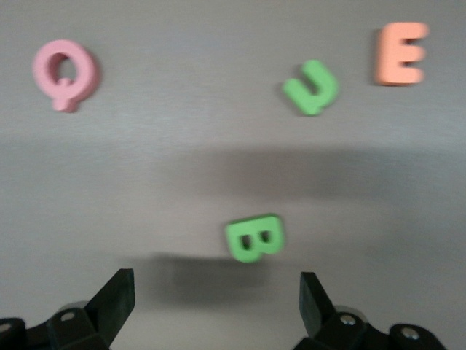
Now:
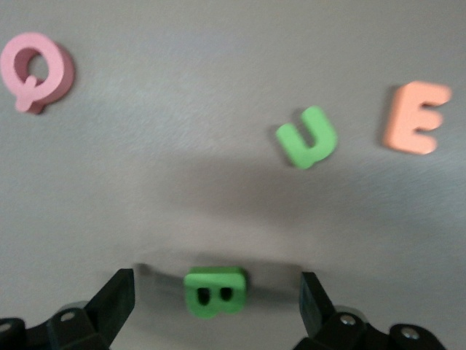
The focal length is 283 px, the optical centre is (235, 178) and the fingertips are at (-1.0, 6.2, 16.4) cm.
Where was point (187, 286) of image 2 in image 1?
[230, 236]
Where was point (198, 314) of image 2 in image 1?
[243, 258]
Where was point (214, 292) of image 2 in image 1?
[254, 237]
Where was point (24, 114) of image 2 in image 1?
[60, 113]
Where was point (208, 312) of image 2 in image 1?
[252, 254]
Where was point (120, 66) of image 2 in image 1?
[138, 59]
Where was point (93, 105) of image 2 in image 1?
[118, 98]
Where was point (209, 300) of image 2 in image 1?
[251, 245]
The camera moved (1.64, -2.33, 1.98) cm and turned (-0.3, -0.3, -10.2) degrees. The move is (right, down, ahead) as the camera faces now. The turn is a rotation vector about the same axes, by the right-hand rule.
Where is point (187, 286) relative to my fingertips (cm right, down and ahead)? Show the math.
Match in image 1: (230, 236)
Lens distortion: small
With the camera's turn undone = (230, 236) rotated by (0.3, 0.3, 10.2) degrees = (221, 233)
Disparity in y = 233 − 286 = -53 px
Pixels from centre = 233 − 178 = 55 px
Depth = (focal length × move down − pixels from centre × move ahead) ÷ disparity = (283 × (-2.33) − 55 × 1.98) ÷ (-53) = (-659.39 − 108.9) ÷ (-53) = -768.29 ÷ (-53) = 14.5 cm
Right of the camera = (x − centre x) × depth ÷ focal length = (187 − 235) × 14.5 ÷ 283 = -2.5 cm
Down from the camera = (y − centre y) × depth ÷ focal length = (286 − 178) × 14.5 ÷ 283 = 5.5 cm
From the fingertips = (right, down, depth) − fingertips = (-2.5, 5.5, 14.5) − (-1.0, 6.2, 16.4) = (-1.5, -0.7, -1.9) cm
Is that point where the fingertips would close? yes
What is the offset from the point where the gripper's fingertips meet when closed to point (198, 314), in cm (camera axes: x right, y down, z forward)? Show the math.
Match in image 1: (243, 258)
Lens distortion: small
With the camera's turn undone = (243, 258) rotated by (0.3, 0.3, 10.2) degrees = (230, 257)
Disparity in y = 257 − 314 = -57 px
Pixels from centre = 257 − 178 = 79 px
Depth = (focal length × move down − pixels from centre × move ahead) ÷ disparity = (283 × (-2.33) − 79 × 1.98) ÷ (-57) = (-659.39 − 156.42) ÷ (-57) = -815.81 ÷ (-57) = 14.3 cm
Right of the camera = (x − centre x) × depth ÷ focal length = (198 − 235) × 14.3 ÷ 283 = -1.9 cm
Down from the camera = (y − centre y) × depth ÷ focal length = (314 − 178) × 14.3 ÷ 283 = 6.9 cm
From the fingertips = (right, down, depth) − fingertips = (-1.9, 6.9, 14.3) − (-1.0, 6.2, 16.4) = (-0.9, 0.7, -2.1) cm
Is that point where the fingertips would close? yes
